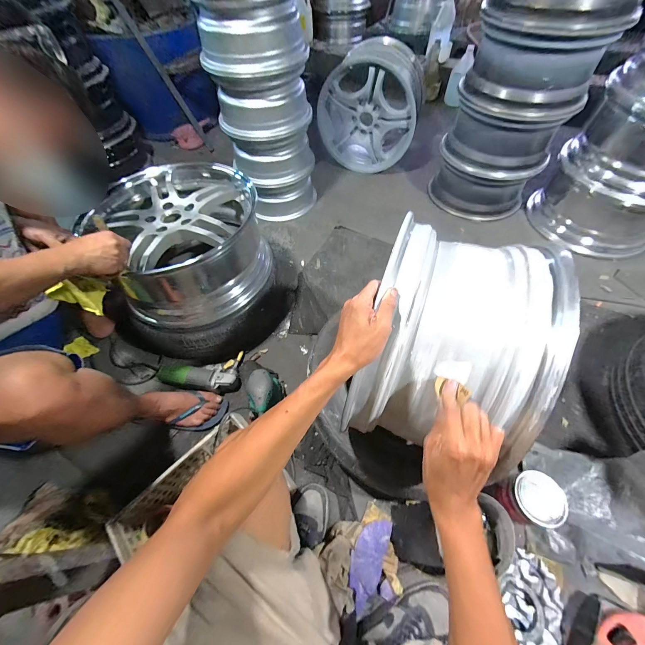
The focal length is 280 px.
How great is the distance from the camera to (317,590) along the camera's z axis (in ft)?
1.377

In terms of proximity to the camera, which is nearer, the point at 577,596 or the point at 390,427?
the point at 390,427

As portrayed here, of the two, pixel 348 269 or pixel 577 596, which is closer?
pixel 577 596

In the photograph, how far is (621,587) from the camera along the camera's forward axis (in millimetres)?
597

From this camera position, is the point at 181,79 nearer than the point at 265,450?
No

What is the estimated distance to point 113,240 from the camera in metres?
0.590

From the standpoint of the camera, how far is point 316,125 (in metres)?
1.396

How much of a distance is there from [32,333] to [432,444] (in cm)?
79.3

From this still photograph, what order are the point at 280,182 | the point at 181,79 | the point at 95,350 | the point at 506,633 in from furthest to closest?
the point at 181,79, the point at 280,182, the point at 95,350, the point at 506,633

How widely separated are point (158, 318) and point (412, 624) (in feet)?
3.152

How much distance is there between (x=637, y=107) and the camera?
0.846m

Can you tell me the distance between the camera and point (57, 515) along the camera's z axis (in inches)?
27.11

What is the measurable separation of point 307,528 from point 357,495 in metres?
0.145

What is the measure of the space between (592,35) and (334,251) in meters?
0.949

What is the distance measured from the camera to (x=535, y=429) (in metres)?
0.343

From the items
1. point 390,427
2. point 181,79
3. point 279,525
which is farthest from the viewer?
point 181,79

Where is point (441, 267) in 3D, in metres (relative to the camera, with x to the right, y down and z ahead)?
(0.187, -0.087, 0.437)

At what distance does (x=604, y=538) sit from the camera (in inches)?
22.91

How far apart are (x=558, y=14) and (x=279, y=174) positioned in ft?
3.270

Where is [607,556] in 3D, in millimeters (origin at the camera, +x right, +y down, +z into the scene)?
(592, 485, 576)

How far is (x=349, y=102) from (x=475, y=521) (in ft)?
5.119

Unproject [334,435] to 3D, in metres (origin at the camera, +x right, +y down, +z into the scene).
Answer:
(0.027, 0.259, 0.638)

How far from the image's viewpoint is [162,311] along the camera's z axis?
81.8 centimetres
